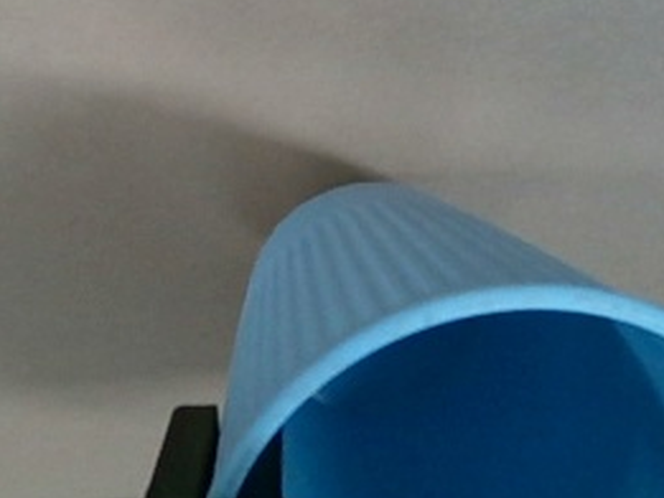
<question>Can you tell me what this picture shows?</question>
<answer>A blue, ribbed cup is seen close up with its open end toward the camera, against a plain greyish-beige surface, with a dark piece at the lower left that is probably part of the gripper.</answer>
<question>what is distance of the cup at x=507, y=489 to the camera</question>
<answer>0.206 meters</answer>
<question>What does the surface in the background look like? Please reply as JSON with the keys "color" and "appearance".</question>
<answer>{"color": "greyish beige", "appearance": "plain and mostly smooth, with a soft shadow across it"}</answer>
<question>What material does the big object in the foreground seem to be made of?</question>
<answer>It seems to be made of plastic.</answer>
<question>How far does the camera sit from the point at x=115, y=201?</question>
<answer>0.217 meters</answer>
